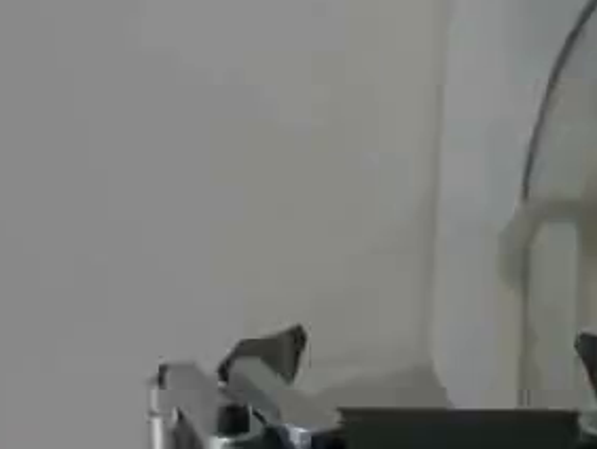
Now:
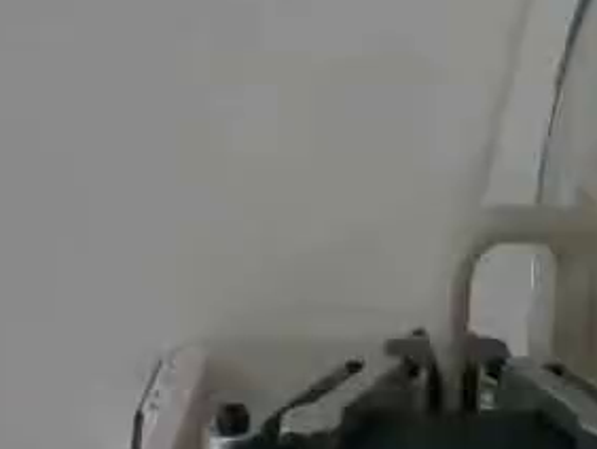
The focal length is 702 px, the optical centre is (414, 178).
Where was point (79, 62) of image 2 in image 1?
[41, 178]
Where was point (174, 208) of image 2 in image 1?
[153, 298]
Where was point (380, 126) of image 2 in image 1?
[332, 185]
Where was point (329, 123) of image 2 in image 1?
[285, 192]
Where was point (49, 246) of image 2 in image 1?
[35, 359]
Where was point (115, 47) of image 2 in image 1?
[74, 158]
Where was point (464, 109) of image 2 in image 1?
[404, 156]
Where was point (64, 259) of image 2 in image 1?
[51, 369]
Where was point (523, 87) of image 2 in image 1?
[454, 127]
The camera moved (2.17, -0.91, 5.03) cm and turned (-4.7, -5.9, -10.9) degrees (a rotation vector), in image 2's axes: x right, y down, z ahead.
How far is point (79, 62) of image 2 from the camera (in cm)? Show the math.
Same point in image 1: (41, 178)
Lens distortion: small
Without the rotation = (41, 178) rotated by (4.7, 5.9, 10.9) degrees = (138, 61)
Parallax in x = 138 - 79 = 59 px
Pixels from centre = 138 - 414 = -276 px
Depth = (focal length * move right - pixels from centre * move ahead) / parallax = (702 * 2.17 - (-276) * 5.03) / 59 = (1523.34 - (-1388.28)) / 59 = 2911.62 / 59 = 49.3 cm
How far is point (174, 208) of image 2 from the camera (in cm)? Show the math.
Same point in image 1: (153, 298)
Lens distortion: small
Without the rotation = (153, 298) rotated by (4.7, 5.9, 10.9) degrees = (222, 194)
Parallax in x = 222 - 174 = 48 px
Pixels from centre = 222 - 414 = -192 px
Depth = (focal length * move right - pixels from centre * move ahead) / parallax = (702 * 2.17 - (-192) * 5.03) / 48 = (1523.34 - (-965.76)) / 48 = 2489.1 / 48 = 51.9 cm
